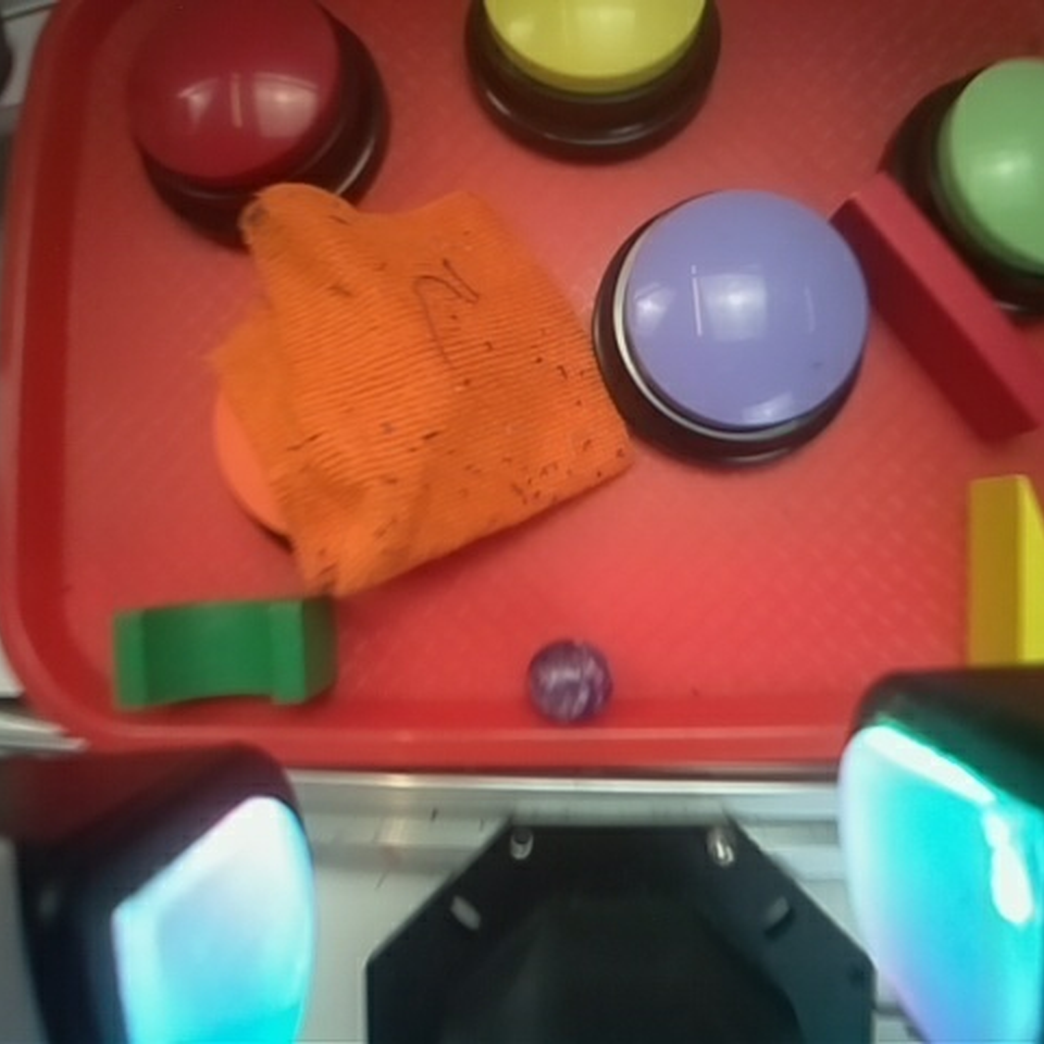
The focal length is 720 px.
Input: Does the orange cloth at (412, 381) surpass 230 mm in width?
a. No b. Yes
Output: a.
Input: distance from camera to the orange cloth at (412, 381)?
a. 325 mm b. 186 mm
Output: b.
